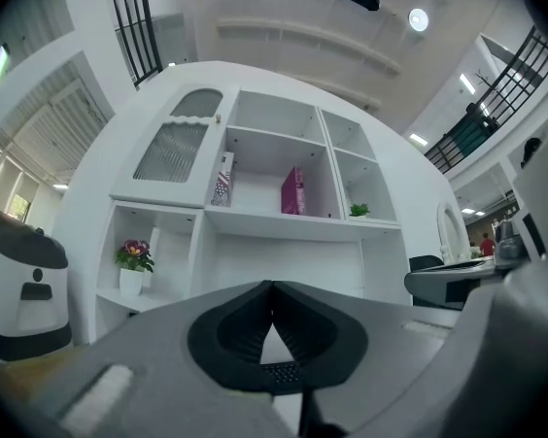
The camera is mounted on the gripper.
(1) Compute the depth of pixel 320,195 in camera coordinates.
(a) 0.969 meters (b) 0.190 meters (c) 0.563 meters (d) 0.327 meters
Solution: (c)
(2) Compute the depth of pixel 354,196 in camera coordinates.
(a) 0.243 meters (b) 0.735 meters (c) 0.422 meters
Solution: (b)
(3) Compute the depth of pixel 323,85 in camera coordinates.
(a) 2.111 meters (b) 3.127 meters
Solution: (b)
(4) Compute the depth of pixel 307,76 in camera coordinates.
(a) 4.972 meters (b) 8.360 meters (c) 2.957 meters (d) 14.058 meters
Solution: (c)
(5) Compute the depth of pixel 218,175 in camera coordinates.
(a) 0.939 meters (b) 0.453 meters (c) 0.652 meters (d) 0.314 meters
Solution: (b)
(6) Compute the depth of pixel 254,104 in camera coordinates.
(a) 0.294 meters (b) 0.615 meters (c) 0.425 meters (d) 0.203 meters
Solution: (b)
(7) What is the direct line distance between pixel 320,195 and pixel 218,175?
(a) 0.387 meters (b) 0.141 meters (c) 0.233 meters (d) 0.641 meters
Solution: (a)
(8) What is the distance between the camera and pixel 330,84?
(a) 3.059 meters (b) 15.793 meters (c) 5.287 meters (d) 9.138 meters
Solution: (a)
